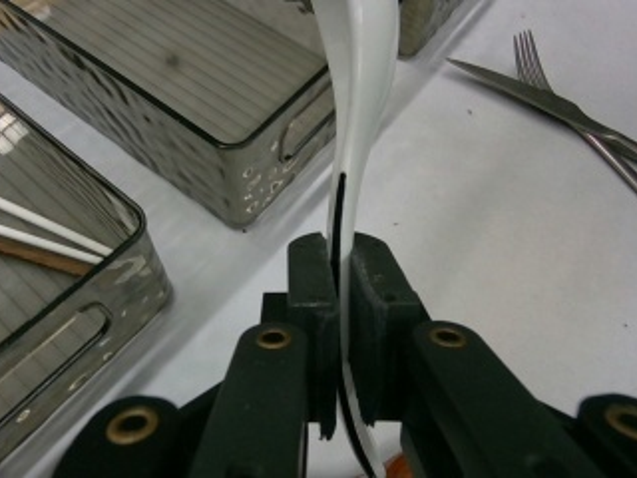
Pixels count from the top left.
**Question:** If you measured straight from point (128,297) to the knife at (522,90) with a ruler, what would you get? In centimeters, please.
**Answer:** 29 cm

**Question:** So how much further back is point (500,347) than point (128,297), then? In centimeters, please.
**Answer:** 5 cm

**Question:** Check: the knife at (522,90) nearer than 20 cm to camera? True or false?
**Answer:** false

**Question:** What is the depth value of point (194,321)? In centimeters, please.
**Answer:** 22 cm

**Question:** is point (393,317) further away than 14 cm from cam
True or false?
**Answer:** false

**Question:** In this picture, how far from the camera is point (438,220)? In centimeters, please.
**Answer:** 27 cm

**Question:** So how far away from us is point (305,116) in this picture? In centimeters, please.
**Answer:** 22 cm

